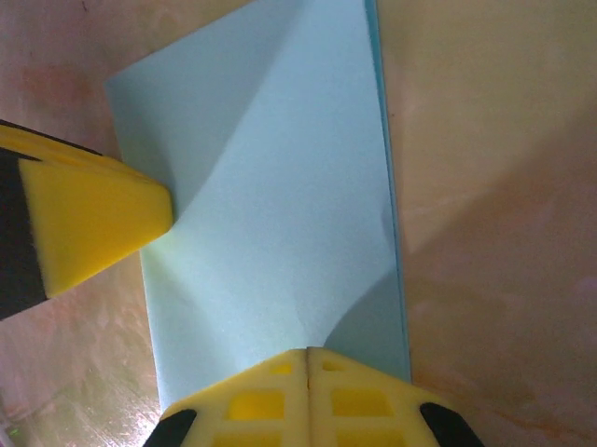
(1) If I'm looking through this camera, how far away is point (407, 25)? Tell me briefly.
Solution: Maybe 6.7 cm.
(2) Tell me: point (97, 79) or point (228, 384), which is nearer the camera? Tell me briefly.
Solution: point (228, 384)
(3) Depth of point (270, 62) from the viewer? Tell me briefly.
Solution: Somewhere near 8.7 cm.
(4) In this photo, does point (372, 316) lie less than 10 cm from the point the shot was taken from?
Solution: yes
